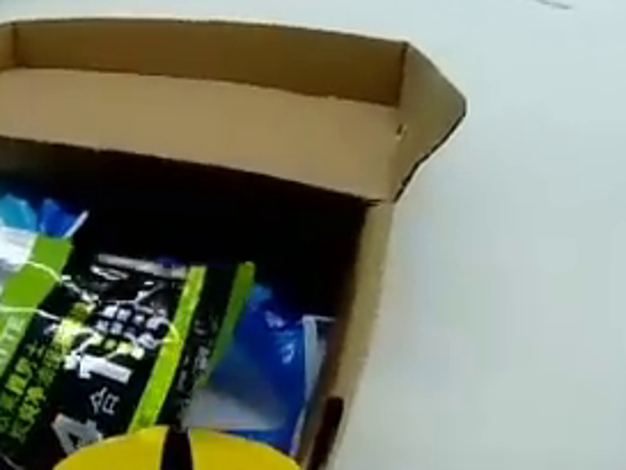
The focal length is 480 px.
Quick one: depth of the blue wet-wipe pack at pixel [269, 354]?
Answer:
Roughly 162 mm
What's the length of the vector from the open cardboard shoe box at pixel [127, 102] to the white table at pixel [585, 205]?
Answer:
Roughly 274 mm
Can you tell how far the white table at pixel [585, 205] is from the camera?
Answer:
Roughly 259 mm
